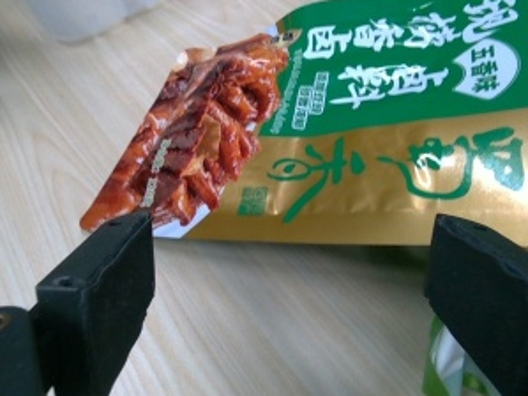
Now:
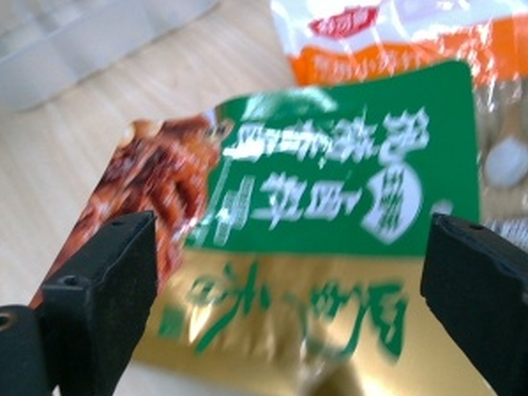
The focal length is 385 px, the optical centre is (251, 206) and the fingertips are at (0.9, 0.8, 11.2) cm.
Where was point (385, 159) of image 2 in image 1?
[471, 38]
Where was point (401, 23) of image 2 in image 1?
out of view
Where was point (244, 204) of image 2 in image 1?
[320, 94]
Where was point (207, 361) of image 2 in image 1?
[298, 227]
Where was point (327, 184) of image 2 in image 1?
[409, 68]
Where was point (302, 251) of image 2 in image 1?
[392, 122]
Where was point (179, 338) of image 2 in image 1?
[262, 213]
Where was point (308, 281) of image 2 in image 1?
[403, 145]
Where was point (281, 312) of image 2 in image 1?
[378, 173]
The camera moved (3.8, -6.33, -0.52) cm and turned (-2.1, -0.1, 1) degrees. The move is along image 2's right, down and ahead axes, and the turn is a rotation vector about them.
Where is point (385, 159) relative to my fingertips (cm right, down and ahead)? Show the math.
Same point in image 1: (471, 38)
Lens distortion: small
Corrected for the turn = (471, 38) rotated by (2.1, 0.1, -1) degrees = (473, 17)
Shift in y = 17 - 159 = -142 px
Pixels from centre = 17 - 206 = -189 px
Depth = (focal length · move down - pixels from centre · move ahead) / shift = (385 · (-6.33) - (-189) · (-0.52)) / (-142) = (-2437.05 - 98.28) / (-142) = -2535.33 / (-142) = 17.9 cm
Right of the camera = (x - centre x) · depth / focal length = (385 - 251) · 17.9 / 385 = 6.2 cm
Down from the camera = (y - centre y) · depth / focal length = (159 - 206) · 17.9 / 385 = -2.2 cm
Offset = (right, down, depth) - fingertips = (6.2, -2.2, 17.9) - (0.9, 0.8, 11.2) = (5.3, -3.0, 6.7) cm
Between the fingers? no
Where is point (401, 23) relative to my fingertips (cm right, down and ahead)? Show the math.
Same point in image 1: out of view, so can't triangulate
Estimated depth ≈ 23.8 cm
Right of the camera ≈ 9.4 cm
Down from the camera ≈ -11.4 cm
Offset = (right, down, depth) - fingertips = (9.4, -11.4, 23.8) - (0.9, 0.8, 11.2) = (8.5, -12.2, 12.6) cm
Between the fingers? no
